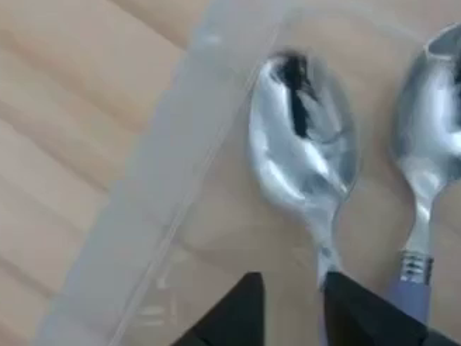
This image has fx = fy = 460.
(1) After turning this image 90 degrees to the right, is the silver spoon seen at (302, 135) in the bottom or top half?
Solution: Bottom.
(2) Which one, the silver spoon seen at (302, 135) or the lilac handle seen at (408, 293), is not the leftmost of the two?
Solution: The lilac handle.
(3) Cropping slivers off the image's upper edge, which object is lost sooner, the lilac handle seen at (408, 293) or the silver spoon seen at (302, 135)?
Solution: The silver spoon.
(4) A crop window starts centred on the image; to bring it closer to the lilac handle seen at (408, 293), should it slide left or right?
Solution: Right.
